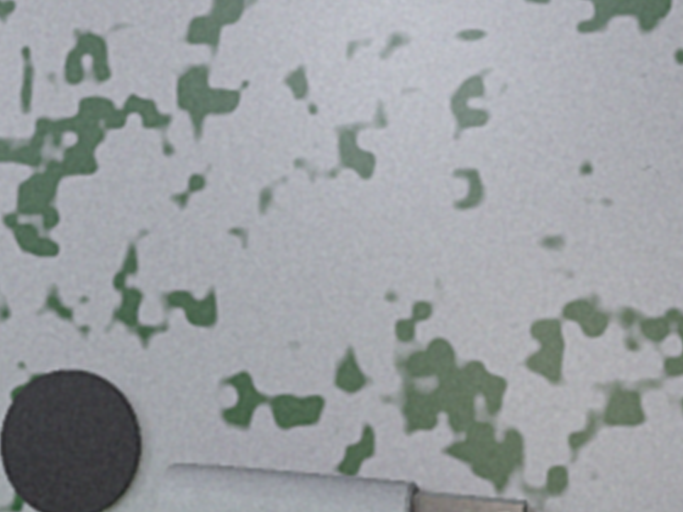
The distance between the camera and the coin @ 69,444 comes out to 20.3 cm.
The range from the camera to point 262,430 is 19.9 cm.
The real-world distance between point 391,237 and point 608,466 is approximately 4.4 cm.
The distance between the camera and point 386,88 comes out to 19.9 cm.
